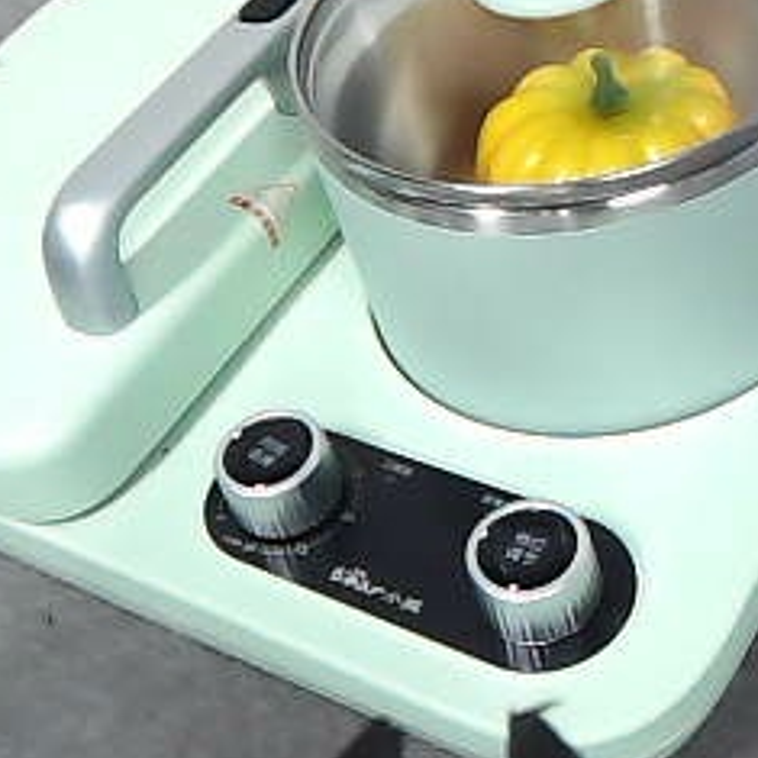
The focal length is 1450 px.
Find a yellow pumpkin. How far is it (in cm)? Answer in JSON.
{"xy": [598, 114], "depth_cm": 43.2}
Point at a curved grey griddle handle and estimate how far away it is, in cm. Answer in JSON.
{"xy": [82, 230], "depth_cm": 42.8}
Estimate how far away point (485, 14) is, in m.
0.445
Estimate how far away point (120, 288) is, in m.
0.435
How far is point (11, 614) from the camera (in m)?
0.492
